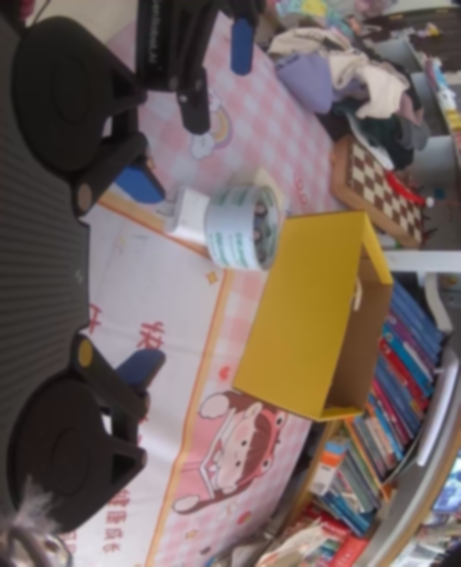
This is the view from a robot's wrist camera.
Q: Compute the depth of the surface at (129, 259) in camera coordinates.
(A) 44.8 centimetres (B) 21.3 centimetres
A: (B) 21.3 centimetres
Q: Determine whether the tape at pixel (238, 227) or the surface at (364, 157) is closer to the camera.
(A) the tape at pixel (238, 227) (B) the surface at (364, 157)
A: (A) the tape at pixel (238, 227)
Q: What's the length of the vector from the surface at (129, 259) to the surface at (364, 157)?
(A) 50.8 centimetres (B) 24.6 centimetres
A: (A) 50.8 centimetres
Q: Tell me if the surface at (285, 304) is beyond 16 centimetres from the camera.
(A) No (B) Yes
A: (B) Yes
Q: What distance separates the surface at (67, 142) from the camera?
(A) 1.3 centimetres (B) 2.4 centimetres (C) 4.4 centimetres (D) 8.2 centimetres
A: (C) 4.4 centimetres
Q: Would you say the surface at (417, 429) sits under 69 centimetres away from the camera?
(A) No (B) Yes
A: (B) Yes
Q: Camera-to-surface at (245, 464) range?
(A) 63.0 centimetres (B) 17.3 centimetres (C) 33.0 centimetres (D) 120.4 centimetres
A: (C) 33.0 centimetres
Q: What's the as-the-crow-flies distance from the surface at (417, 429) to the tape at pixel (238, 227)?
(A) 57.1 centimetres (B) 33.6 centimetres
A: (A) 57.1 centimetres
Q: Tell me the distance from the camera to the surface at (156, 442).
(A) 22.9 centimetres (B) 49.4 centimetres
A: (A) 22.9 centimetres
